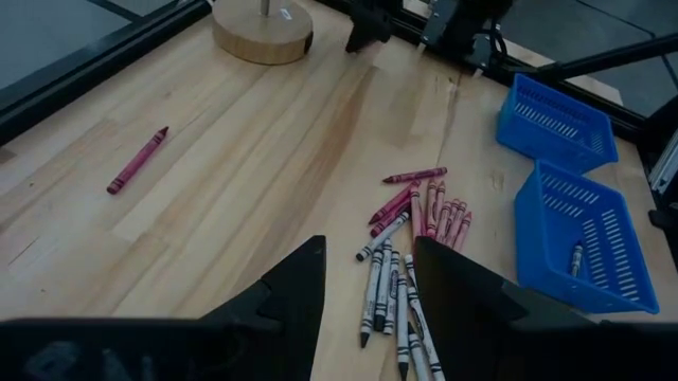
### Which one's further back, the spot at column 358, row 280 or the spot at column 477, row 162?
the spot at column 477, row 162

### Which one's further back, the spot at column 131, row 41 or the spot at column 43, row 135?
the spot at column 131, row 41

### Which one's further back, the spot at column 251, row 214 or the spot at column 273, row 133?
the spot at column 273, row 133

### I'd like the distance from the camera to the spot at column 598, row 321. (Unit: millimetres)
around 358 millimetres

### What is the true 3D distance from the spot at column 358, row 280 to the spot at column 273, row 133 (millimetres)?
around 195 millimetres

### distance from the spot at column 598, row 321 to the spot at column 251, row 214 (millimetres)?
around 376 millimetres

